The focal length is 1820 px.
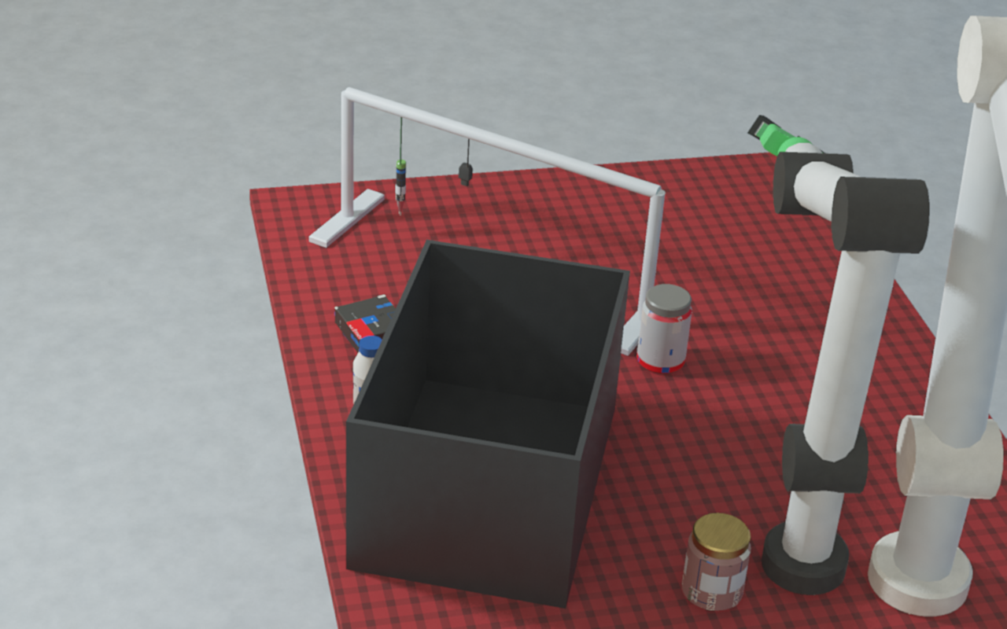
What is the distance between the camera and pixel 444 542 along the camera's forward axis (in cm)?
206.0

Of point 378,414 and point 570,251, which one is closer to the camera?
point 378,414

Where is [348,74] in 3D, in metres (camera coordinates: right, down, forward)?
(-0.422, -0.656, 4.965)

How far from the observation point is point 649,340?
2.428m

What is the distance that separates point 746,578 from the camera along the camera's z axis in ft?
7.010

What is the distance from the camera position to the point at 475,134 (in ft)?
8.256

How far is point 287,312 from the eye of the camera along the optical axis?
8.293 ft

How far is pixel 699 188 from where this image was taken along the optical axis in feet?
9.380

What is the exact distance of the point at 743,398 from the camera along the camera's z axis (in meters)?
2.421

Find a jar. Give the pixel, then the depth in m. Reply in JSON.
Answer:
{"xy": [717, 561], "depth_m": 2.043}

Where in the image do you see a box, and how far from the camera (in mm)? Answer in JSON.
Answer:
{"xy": [364, 318], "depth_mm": 2477}

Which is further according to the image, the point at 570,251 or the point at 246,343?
the point at 246,343

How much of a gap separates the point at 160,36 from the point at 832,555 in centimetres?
342.4

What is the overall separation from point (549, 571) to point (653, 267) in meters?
0.578

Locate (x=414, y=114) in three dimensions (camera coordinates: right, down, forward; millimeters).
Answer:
(-125, -281, 2553)

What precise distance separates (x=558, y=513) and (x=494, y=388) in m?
0.421

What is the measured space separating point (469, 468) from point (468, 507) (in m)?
0.057

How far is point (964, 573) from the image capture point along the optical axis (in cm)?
211.1
